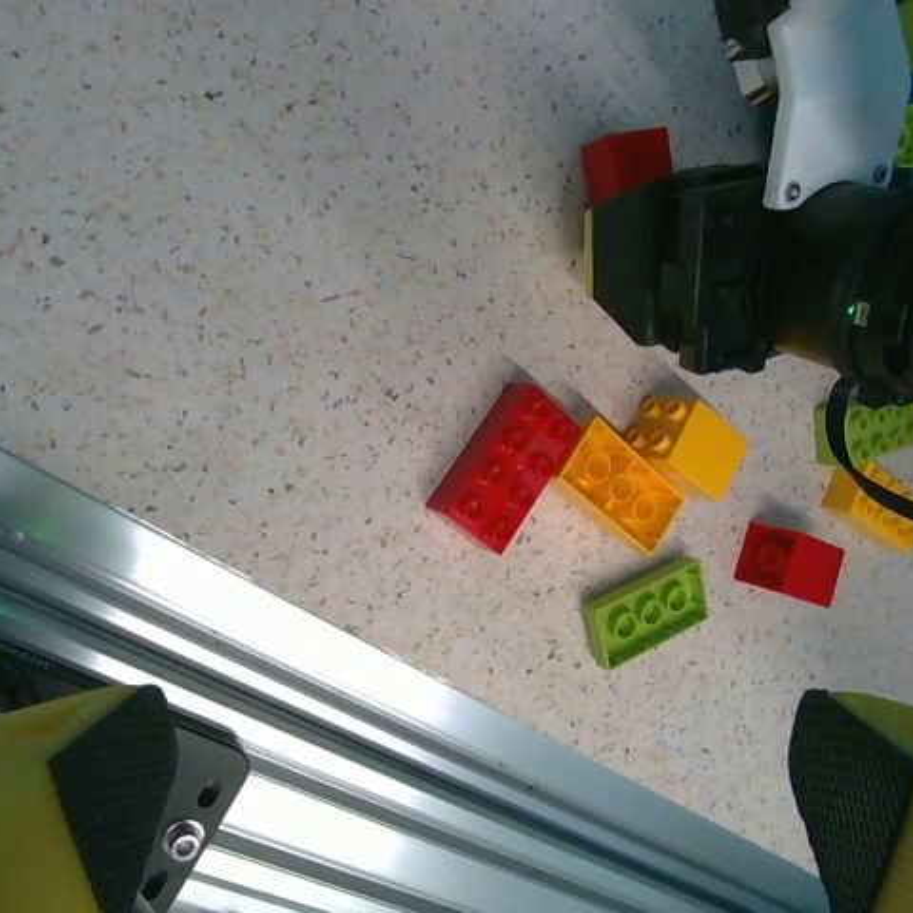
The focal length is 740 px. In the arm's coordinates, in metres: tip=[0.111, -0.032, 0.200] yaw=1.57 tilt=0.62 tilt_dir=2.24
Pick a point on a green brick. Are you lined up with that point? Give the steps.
Green brick: pixel (655, 607)
Going straight down, the gripper lands at: (219, 502)
Error right in the picture ~ 0.194 m
Error up in the picture ~ -0.064 m
Picture right, in the arm's axes = (cos(yaw), sin(yaw)) = (cos(1.57), sin(1.57)) = (0.001, 1.000)
Picture up, in the arm's axes = (-sin(yaw), cos(yaw)) = (-1.000, 0.001)
Move = error right * picture right + error up * picture up = 0.194 * (0.001, 1.000) + (-0.064) * (-1.000, 0.001) = (0.064, 0.194) m
New position = tip + move = (0.111, -0.032) + (0.064, 0.194) = (0.175, 0.162) m
Length of the move = sqrt(0.064**2 + 0.194**2) = 0.204 m
Lined up (within 0.02 m)? 0.204 >= 0.02, so no
